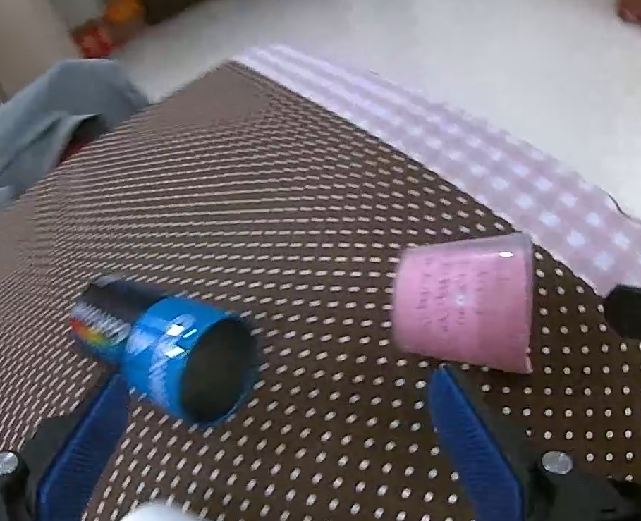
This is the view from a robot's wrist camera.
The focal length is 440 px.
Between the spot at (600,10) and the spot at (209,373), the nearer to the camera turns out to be the spot at (209,373).
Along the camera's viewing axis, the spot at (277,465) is 233 millimetres out.
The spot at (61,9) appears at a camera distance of 3445 millimetres.
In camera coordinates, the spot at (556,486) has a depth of 67 millimetres.
